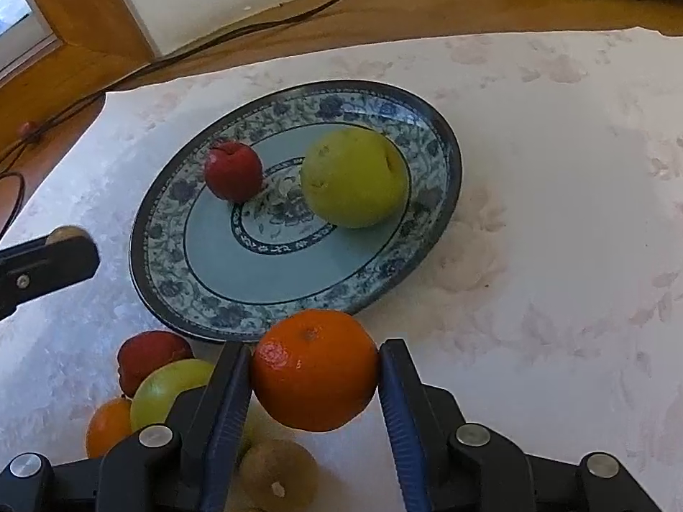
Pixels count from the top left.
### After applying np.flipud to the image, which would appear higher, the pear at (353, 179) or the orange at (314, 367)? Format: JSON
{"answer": "the orange"}

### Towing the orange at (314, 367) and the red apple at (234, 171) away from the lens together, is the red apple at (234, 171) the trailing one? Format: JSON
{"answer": "no"}

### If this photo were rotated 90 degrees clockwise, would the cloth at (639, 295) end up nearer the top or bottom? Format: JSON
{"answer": "bottom"}

